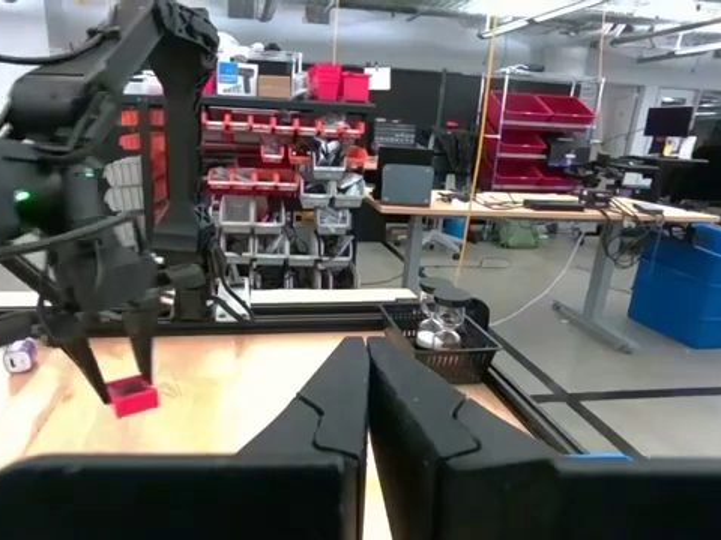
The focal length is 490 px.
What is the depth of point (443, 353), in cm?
57.3
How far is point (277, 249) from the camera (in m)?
2.362
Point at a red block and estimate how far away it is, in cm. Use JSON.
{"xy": [135, 398], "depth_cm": 43.7}
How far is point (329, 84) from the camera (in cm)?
227.4
